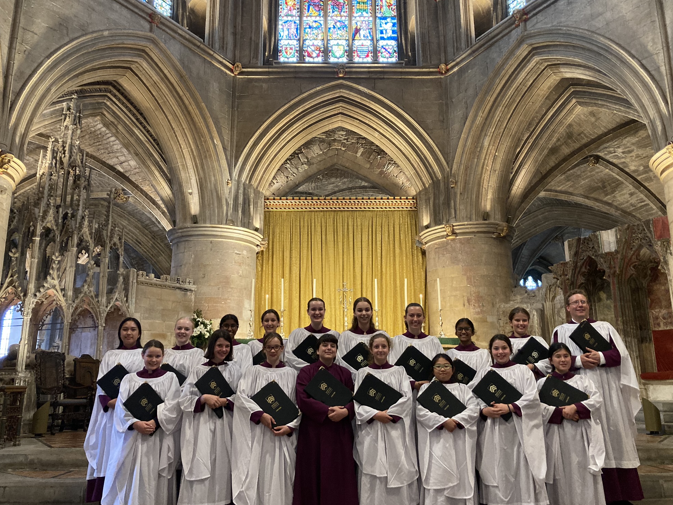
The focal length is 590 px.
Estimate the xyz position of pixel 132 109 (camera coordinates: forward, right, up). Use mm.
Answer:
(13196, -4524, 3180)

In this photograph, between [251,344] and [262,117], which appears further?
[262,117]

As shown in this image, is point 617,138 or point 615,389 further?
point 617,138

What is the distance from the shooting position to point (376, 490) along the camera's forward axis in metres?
4.08

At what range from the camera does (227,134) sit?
13.0 m

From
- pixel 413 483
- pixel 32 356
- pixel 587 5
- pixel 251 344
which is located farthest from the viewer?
pixel 587 5

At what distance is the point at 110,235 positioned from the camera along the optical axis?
10.3 meters

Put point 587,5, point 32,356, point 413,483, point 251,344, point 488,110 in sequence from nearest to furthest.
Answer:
point 413,483 < point 251,344 < point 32,356 < point 587,5 < point 488,110

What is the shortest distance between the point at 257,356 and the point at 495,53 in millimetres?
9816

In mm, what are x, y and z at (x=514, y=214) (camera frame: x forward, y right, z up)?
(13831, 4157, 883)

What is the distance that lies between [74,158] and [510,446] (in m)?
8.44

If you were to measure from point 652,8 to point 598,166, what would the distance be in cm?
744

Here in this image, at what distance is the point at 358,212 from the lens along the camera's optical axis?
14723 mm

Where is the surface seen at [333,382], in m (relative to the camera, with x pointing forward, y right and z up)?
(4.10, -0.02, -0.90)

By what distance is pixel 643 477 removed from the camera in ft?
16.7

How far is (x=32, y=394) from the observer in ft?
27.0

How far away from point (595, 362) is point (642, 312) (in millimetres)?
7149

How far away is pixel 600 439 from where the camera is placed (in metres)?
4.21

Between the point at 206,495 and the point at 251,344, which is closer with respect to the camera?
the point at 206,495

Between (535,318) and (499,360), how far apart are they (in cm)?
817

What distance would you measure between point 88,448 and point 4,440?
252 cm

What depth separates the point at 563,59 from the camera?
36.4ft

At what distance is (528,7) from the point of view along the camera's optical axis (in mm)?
11484
